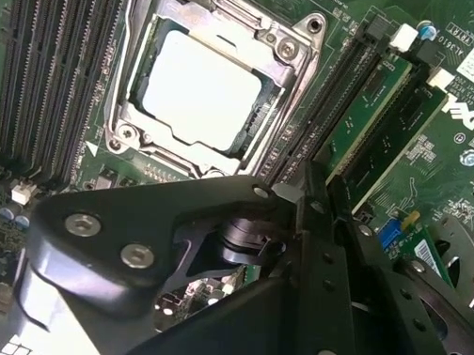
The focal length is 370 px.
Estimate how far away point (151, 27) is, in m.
0.148
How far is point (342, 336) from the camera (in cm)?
7.2
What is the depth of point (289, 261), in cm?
9.8
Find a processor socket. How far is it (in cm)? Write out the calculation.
Position in the image: (203, 79)
Opposite edges: (120, 56), (294, 106)
Size in the image = sqrt((294 - 120)**2 + (106 - 56)**2) = 181 px
Actual size ~ 7.7 cm
Depth = focal length * actual size / size in the image = 370 * 7.7 / 181 = 15.7 cm
